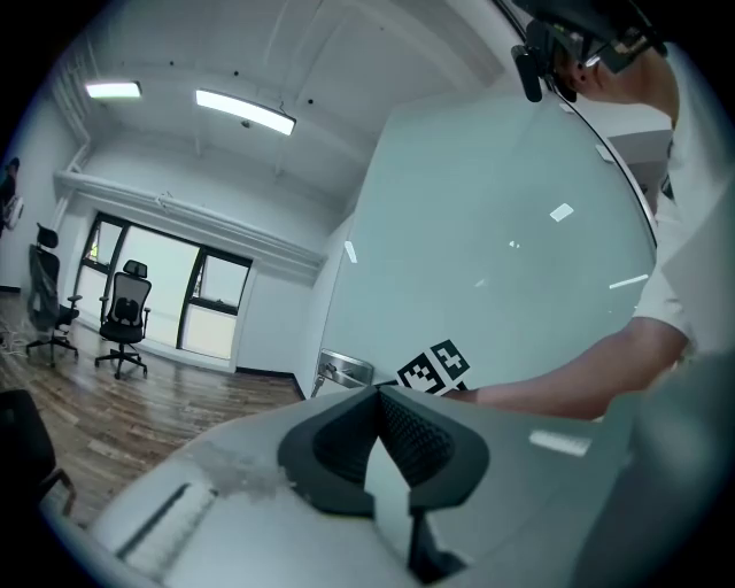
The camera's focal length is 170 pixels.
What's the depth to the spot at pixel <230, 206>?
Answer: About 75.6 inches
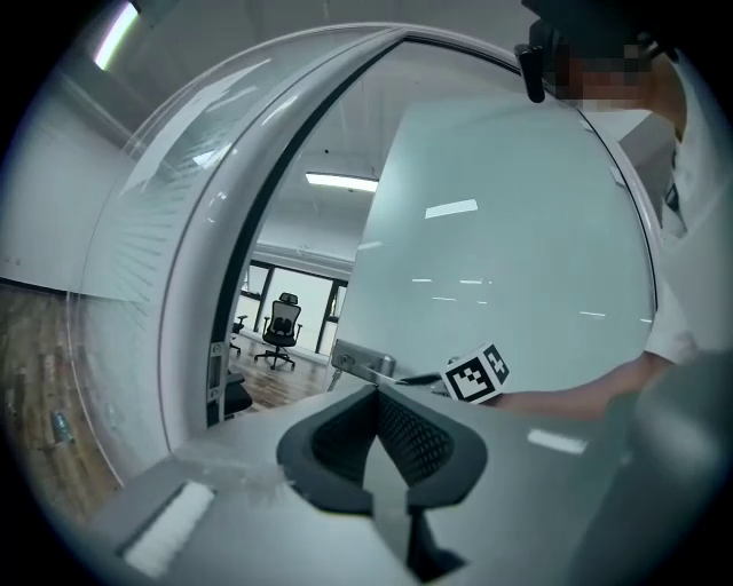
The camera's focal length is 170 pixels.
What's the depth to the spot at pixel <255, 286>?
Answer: About 143.5 inches
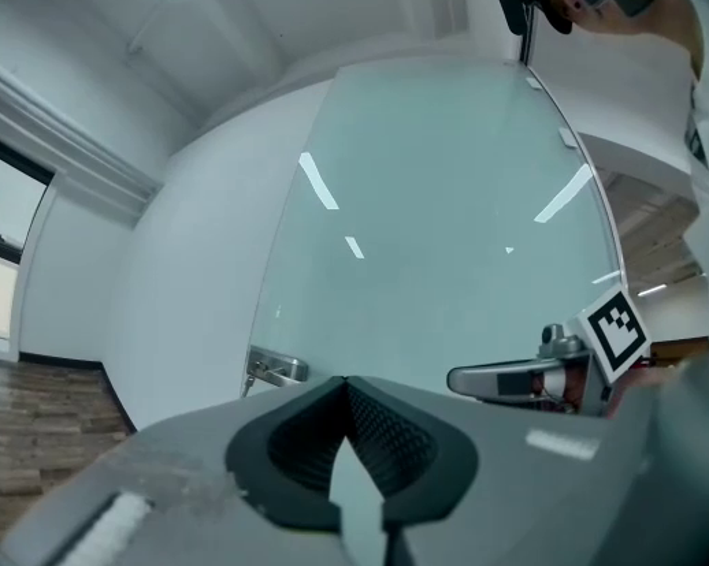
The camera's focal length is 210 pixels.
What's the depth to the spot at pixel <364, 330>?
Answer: About 17.3 inches
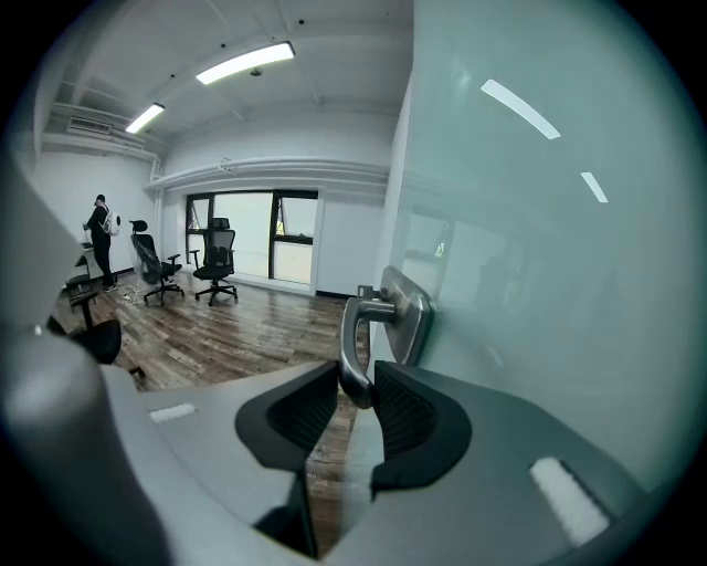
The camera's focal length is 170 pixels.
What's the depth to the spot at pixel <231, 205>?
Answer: About 103.8 inches
